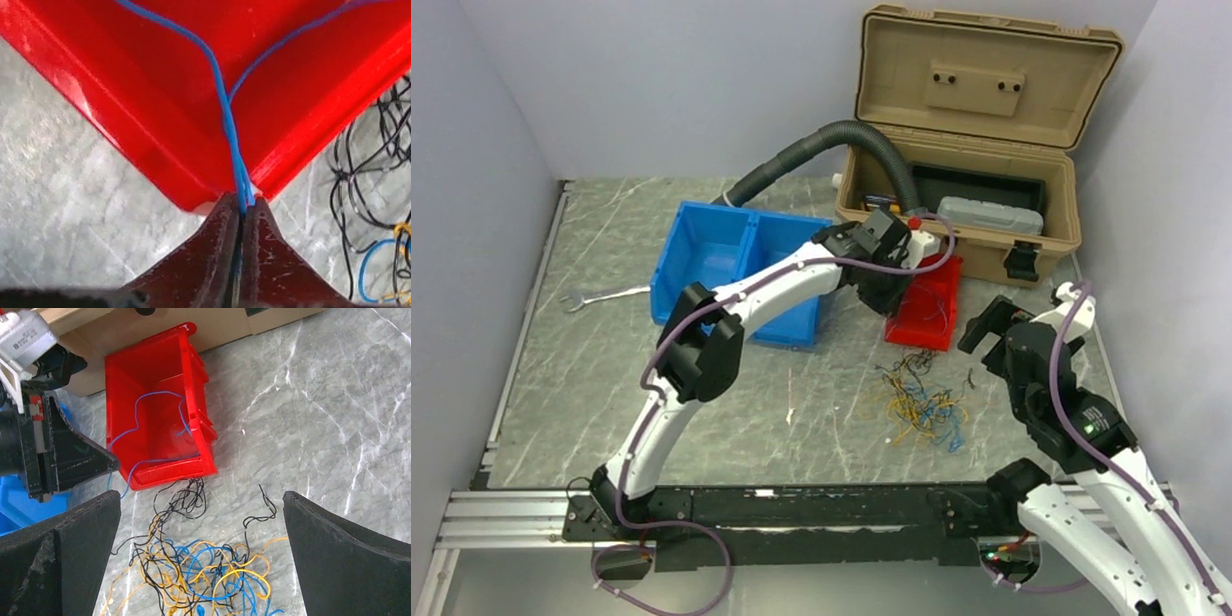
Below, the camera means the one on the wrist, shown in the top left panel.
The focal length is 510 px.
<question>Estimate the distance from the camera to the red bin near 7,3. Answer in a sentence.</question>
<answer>Seen from the camera, the red bin near 7,3 lies at a depth of 4.7 inches.</answer>
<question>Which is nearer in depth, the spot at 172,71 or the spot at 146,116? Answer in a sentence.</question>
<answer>Comparing how far the spot at 172,71 and the spot at 146,116 are from the camera, the nearer is the spot at 146,116.</answer>
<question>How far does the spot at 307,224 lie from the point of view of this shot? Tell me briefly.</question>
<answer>The depth of the spot at 307,224 is 9.3 inches.</answer>
